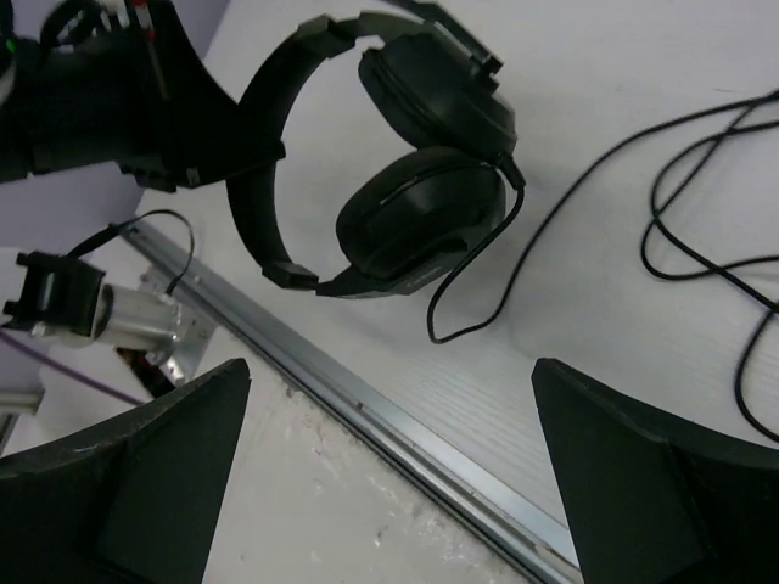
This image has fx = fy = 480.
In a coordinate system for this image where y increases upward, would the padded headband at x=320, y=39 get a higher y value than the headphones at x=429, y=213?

Yes

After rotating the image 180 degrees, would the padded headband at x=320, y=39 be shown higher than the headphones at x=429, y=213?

No

